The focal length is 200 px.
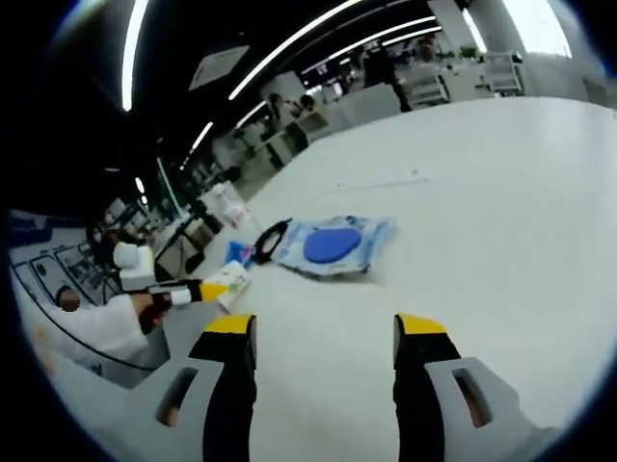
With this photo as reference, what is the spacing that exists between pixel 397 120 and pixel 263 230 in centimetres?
68.0

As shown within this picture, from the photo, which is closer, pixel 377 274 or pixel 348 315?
pixel 348 315

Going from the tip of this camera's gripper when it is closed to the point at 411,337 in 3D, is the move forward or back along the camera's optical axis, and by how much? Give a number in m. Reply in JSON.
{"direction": "back", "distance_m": 0.055}

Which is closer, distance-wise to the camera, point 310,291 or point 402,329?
point 402,329

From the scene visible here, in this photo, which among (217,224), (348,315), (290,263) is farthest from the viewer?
(217,224)

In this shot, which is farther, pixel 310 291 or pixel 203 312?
pixel 203 312

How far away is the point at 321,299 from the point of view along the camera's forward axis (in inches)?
10.50

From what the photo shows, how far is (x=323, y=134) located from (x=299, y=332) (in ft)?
9.297

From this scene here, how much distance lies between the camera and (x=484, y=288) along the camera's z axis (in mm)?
154

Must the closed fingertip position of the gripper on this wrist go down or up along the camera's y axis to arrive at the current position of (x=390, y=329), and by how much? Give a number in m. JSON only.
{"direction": "down", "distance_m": 0.054}

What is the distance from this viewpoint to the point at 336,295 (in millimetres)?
259

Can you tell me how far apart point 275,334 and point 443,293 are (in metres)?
0.225

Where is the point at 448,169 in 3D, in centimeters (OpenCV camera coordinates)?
(25.2, -10.9, 32.7)

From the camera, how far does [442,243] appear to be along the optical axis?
0.228 meters

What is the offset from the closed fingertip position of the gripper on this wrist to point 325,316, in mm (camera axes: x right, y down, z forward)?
(-3, 60, 115)

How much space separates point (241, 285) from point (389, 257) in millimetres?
272

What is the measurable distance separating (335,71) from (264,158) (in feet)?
7.977

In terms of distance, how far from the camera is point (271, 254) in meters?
0.402

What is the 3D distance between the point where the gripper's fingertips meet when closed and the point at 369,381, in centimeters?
10.6

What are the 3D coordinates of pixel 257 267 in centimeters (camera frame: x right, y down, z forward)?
(-12.9, 8.8, 41.6)

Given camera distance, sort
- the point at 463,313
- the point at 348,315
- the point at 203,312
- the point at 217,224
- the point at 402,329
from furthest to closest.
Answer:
the point at 217,224 > the point at 203,312 > the point at 348,315 > the point at 463,313 > the point at 402,329

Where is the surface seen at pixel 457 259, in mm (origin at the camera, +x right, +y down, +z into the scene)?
(165, 40, 200)

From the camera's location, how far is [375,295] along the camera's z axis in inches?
9.06

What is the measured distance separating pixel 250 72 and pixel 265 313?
4578 millimetres

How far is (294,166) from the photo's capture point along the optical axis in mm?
922

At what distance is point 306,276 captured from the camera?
31.9cm

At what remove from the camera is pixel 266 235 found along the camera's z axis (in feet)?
1.560
